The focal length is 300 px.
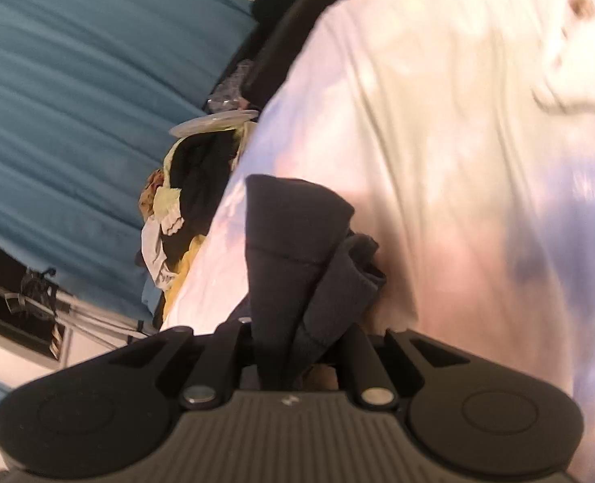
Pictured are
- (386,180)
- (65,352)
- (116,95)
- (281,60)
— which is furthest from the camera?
(65,352)

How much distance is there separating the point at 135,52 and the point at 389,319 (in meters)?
1.507

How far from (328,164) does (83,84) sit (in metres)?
1.354

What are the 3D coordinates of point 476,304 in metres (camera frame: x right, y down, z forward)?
(0.108, 0.038, 0.156)

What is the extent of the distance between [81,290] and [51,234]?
0.999 ft

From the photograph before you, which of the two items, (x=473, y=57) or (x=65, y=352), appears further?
(x=65, y=352)

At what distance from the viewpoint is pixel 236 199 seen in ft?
1.552

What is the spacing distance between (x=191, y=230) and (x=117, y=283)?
0.653 m

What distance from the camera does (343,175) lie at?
290mm

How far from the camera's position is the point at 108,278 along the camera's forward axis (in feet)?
4.120

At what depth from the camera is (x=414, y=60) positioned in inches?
10.29

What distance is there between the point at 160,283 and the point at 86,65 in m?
1.066

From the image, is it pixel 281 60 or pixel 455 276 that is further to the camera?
pixel 281 60

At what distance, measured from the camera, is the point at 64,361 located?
1.255 meters

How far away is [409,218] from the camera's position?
21.4 centimetres

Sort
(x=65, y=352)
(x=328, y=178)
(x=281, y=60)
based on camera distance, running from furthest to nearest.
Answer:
(x=65, y=352) > (x=281, y=60) > (x=328, y=178)

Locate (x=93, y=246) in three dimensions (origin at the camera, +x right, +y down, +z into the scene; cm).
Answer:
(-97.0, 2.6, 119.4)

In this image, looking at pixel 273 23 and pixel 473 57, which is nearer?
pixel 473 57

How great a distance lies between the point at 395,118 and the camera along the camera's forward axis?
258mm

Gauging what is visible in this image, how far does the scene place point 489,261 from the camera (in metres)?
0.157

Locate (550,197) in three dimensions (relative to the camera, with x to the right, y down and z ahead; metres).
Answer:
(0.150, -0.025, 0.130)

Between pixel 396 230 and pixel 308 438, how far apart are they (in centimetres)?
19.2

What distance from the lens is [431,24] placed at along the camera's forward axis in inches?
10.14
